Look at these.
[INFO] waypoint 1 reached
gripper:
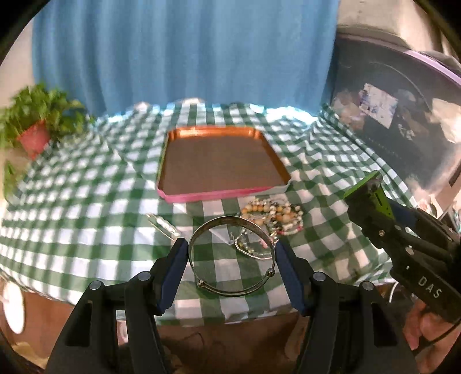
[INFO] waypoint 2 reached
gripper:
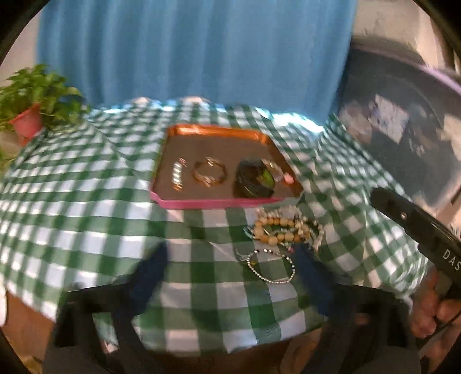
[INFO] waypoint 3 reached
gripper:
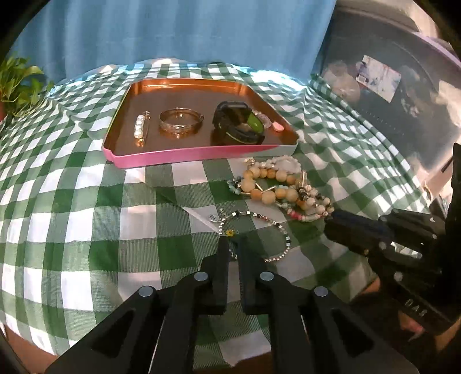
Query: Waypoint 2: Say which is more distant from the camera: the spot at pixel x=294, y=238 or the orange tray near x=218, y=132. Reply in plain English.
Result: That's the orange tray near x=218, y=132.
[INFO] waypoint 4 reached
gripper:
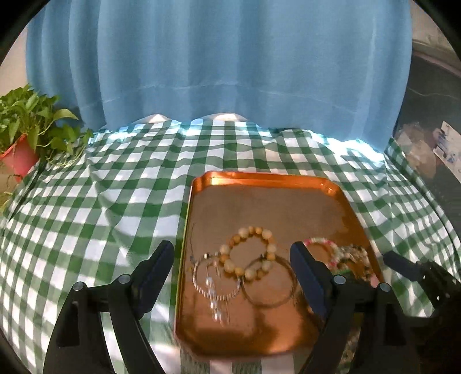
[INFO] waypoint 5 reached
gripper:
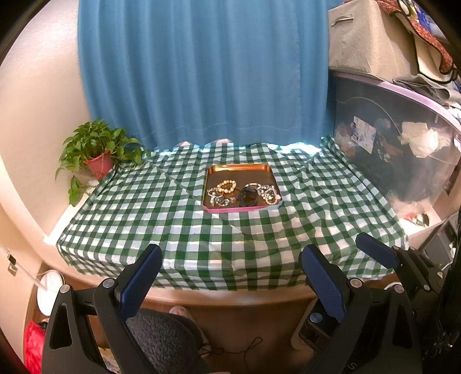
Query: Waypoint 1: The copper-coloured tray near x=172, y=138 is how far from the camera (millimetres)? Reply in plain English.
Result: Its depth is about 442mm.
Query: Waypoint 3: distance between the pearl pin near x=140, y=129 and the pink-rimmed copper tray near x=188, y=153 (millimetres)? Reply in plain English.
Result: Somewhere around 81mm.
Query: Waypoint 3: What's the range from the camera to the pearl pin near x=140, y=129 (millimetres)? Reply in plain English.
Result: Its depth is about 190mm.
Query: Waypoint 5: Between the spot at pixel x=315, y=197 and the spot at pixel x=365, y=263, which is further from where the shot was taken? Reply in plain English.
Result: Probably the spot at pixel x=315, y=197.
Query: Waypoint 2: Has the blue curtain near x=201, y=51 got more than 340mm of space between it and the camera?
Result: yes
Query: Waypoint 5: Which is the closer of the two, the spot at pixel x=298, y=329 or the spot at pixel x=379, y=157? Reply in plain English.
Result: The spot at pixel x=379, y=157 is closest.
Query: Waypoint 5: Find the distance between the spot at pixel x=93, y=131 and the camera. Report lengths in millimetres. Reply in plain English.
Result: The spot at pixel x=93, y=131 sits about 599mm away.
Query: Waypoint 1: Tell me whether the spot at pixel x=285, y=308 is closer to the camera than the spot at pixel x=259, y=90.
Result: yes
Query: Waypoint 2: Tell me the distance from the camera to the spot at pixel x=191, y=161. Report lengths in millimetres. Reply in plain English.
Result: 333mm from the camera.
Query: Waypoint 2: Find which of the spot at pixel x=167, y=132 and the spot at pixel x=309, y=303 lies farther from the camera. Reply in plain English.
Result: The spot at pixel x=167, y=132 is further.
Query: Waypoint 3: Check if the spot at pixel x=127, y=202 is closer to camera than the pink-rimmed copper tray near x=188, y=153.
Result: yes
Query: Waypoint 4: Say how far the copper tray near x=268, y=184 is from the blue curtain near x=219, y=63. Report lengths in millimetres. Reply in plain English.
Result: I'd say 323mm.
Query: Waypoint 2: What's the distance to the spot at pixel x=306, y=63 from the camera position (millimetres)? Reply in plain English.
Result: Close to 445mm.
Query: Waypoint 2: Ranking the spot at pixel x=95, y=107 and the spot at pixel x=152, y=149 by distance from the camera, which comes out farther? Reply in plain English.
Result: Probably the spot at pixel x=95, y=107.
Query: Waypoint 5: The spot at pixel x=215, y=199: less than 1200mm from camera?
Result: yes
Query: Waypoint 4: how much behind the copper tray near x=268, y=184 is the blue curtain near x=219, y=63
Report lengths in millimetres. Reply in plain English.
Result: The blue curtain near x=219, y=63 sits 57mm further back.
